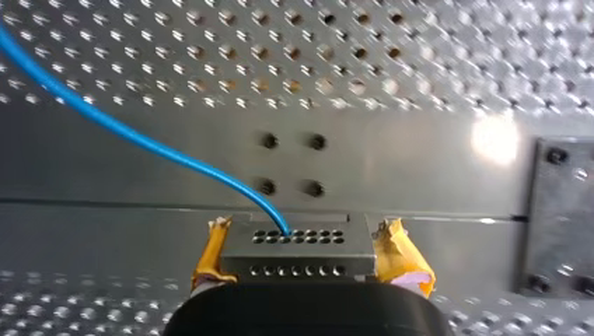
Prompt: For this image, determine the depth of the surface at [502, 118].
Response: roughly 10 in

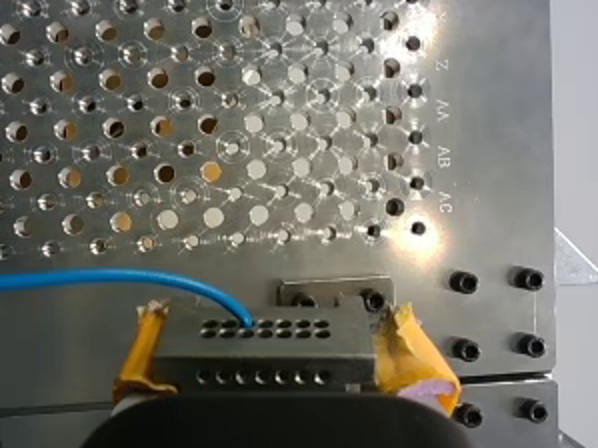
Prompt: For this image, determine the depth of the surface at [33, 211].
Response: roughly 10 in

